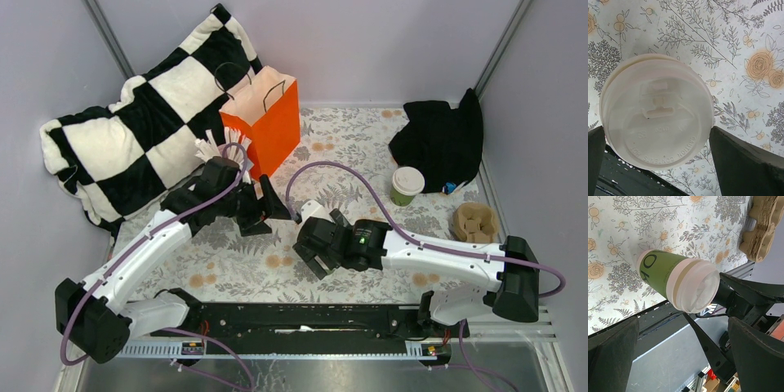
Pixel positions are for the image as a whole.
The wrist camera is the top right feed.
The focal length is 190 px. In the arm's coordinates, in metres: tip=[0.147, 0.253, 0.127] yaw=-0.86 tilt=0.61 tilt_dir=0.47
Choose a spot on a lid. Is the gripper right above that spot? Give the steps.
Lid: at (656, 109)
Spot straight below the gripper: (657, 130)
Error right in the picture ≈ -0.002 m
Error up in the picture ≈ 0.022 m
Picture right, in the arm's axes = (cos(yaw), sin(yaw)) = (cos(-0.86), sin(-0.86)) = (0.652, -0.758)
Picture up, in the arm's axes = (-sin(yaw), cos(yaw)) = (0.758, 0.652)
Move = error right × picture right + error up × picture up = -0.002 × (0.652, -0.758) + 0.022 × (0.758, 0.652) = (0.015, 0.016) m
Goal = tip + move = (0.147, 0.253) + (0.015, 0.016) = (0.162, 0.269) m
Length of the move = √(0.015² + 0.016²) = 0.022 m
Lined up (within 0.02 m)? 0.022 ≥ 0.02, so no
